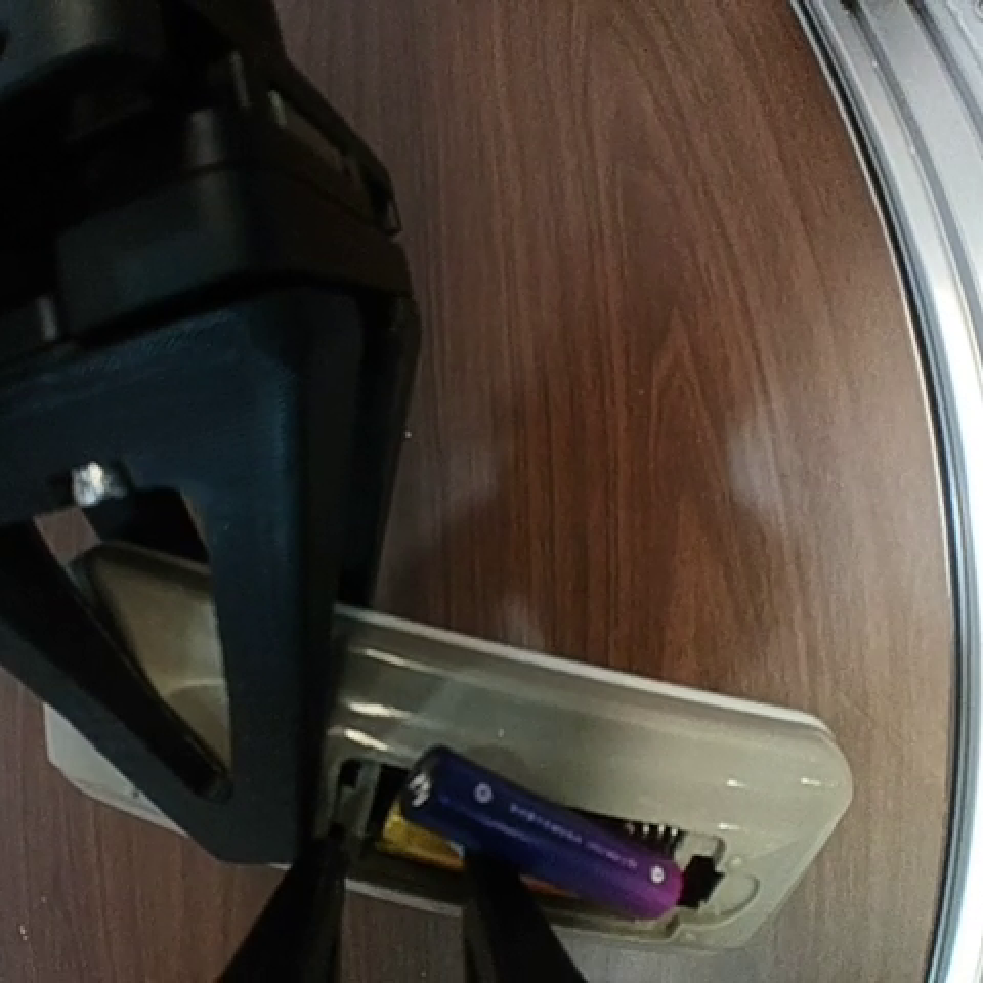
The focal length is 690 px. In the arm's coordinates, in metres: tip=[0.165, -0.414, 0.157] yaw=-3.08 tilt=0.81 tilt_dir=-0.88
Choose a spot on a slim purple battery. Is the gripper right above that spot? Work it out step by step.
Slim purple battery: pixel (451, 797)
Going straight down, the gripper lands at: (410, 865)
Offset right in the picture ≈ 0.012 m
Offset up in the picture ≈ 0.014 m
Picture right, in the arm's axes = (cos(yaw), sin(yaw)) = (cos(-3.08), sin(-3.08)) = (-0.998, -0.062)
Picture up, in the arm's axes = (-sin(yaw), cos(yaw)) = (0.062, -0.998)
Move = offset right · picture right + offset up · picture up = 0.012 · (-0.998, -0.062) + 0.014 · (0.062, -0.998) = (-0.011, -0.015) m
Target = tip + move = (0.165, -0.414) + (-0.011, -0.015) = (0.154, -0.429) m
Distance to move = √((-0.011)² + (-0.015)²) = 0.019 m
Lined up (within 0.02 m)? 0.019 < 0.02, so yes
